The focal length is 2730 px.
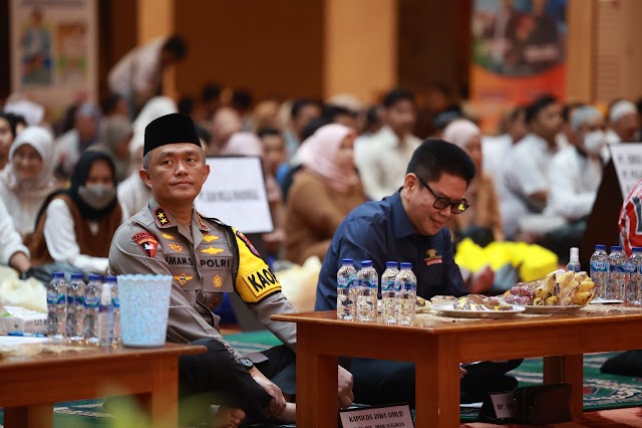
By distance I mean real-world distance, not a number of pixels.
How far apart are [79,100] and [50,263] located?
12.4 meters

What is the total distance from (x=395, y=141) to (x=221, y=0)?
19.8 m

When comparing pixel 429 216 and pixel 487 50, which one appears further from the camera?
pixel 487 50

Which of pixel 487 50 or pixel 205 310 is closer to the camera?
pixel 205 310

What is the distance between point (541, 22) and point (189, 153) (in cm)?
2372

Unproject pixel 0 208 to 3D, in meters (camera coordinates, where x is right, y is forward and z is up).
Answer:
(-2.03, 17.30, 0.03)

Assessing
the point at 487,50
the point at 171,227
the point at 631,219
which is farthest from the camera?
the point at 487,50

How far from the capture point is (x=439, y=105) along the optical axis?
35.1 metres

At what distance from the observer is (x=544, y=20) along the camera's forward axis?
3378cm

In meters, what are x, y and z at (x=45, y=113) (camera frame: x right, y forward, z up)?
(-3.04, 30.16, 1.11)

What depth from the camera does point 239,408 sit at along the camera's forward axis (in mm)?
10609

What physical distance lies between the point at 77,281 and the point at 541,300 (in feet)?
8.05

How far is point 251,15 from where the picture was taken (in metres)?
44.9

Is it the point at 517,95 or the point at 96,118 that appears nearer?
the point at 96,118

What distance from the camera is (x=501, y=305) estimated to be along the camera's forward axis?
10.2 metres

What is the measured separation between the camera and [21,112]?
26562mm

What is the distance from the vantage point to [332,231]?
63.0 ft

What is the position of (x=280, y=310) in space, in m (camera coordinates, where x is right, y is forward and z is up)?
(-0.16, 10.85, -0.38)

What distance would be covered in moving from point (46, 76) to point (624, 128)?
6532mm

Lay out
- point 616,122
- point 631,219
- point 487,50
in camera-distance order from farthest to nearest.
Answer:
point 487,50
point 616,122
point 631,219

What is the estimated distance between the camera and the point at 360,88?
35.0 m

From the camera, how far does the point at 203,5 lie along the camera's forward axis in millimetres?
44031

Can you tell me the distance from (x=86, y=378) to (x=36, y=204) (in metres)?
10.6
